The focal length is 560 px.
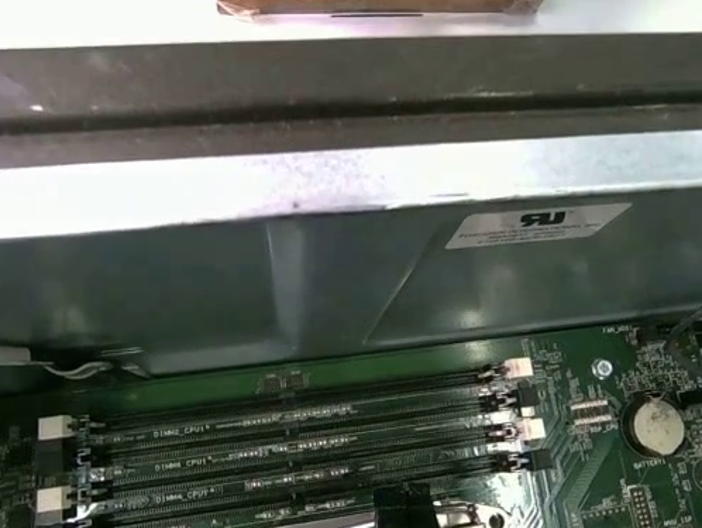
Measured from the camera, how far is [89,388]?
7.28 inches

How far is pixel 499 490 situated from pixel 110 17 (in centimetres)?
25.6

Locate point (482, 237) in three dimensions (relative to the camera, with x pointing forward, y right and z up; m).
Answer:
(0.101, 0.024, 0.005)

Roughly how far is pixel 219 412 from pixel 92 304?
3.12 inches

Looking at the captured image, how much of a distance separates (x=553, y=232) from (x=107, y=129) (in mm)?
79

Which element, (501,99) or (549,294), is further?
(549,294)

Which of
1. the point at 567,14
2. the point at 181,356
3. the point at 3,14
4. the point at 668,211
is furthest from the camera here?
the point at 567,14

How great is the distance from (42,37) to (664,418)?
29.6 cm

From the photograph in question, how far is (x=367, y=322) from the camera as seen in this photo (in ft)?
0.507

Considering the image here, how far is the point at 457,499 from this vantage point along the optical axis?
184 mm

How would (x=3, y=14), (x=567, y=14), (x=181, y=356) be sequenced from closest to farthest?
(x=181, y=356) < (x=3, y=14) < (x=567, y=14)

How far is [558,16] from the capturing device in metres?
0.283

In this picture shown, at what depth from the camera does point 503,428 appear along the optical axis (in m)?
0.187

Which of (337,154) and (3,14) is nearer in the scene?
(337,154)

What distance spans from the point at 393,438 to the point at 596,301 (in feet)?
0.264

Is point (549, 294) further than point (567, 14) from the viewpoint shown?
No

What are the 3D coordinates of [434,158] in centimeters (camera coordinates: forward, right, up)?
(5.6, 0.8, 1.0)

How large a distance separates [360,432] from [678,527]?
12.1 cm

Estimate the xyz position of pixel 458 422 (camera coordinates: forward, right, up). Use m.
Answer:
(0.192, 0.038, -0.056)

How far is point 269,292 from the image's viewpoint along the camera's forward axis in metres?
0.124

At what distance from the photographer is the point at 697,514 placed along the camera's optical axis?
193mm

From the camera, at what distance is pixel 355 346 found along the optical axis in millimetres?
183

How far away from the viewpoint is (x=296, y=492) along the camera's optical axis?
0.181m
